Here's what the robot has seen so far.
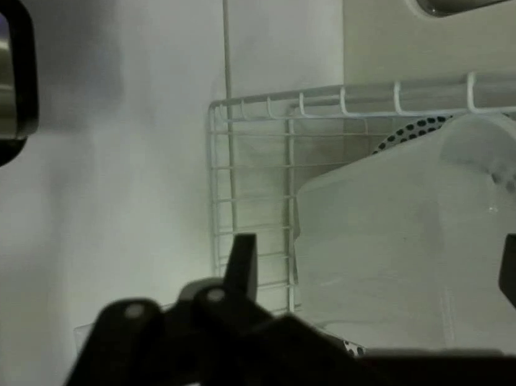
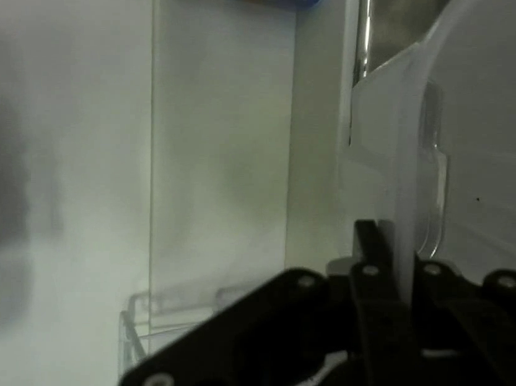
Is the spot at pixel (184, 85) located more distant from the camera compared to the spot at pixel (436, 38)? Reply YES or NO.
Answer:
YES.
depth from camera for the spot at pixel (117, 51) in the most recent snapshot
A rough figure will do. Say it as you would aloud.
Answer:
Forty-three centimetres.
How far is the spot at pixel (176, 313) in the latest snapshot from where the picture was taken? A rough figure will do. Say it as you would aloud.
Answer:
Forty-nine centimetres.
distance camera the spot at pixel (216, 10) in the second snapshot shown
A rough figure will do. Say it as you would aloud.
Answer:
Forty-six centimetres.
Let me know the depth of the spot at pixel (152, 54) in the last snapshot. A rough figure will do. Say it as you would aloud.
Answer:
Forty-four centimetres.
